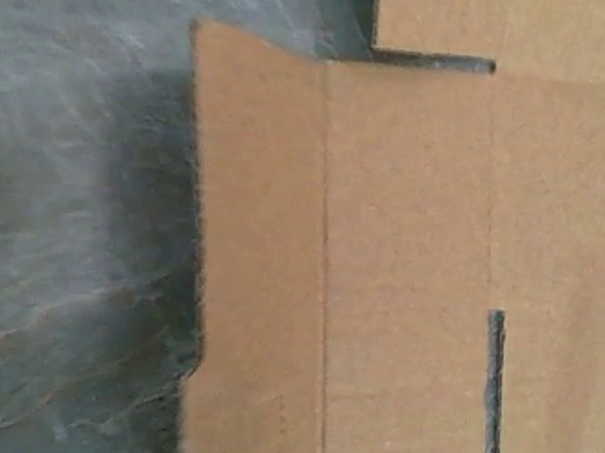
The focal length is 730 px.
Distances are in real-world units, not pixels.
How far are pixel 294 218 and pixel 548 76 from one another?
0.243 ft

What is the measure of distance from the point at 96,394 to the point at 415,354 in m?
0.066

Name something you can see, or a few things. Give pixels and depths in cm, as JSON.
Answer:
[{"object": "box", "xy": [602, 251], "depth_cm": 17.6}]

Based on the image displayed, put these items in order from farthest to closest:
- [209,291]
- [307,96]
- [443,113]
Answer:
1. [443,113]
2. [307,96]
3. [209,291]

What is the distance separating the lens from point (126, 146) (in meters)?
0.121

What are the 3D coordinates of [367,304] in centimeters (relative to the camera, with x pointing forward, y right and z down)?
(14.5, 1.3, 1.5)

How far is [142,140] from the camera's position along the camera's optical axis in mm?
122

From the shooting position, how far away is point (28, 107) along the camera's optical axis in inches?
4.43

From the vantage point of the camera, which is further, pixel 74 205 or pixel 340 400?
pixel 340 400

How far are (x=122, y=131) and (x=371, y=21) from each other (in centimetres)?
5.5

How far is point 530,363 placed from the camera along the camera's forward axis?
16.6cm

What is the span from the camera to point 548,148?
16.6 cm

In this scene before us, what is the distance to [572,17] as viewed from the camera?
0.552ft

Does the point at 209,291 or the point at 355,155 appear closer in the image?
the point at 209,291

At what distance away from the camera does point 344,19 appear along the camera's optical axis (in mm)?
140

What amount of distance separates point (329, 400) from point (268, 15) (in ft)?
0.241

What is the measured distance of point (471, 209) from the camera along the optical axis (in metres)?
0.156

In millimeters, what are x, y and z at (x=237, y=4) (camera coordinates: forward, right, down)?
(129, -12, -40)
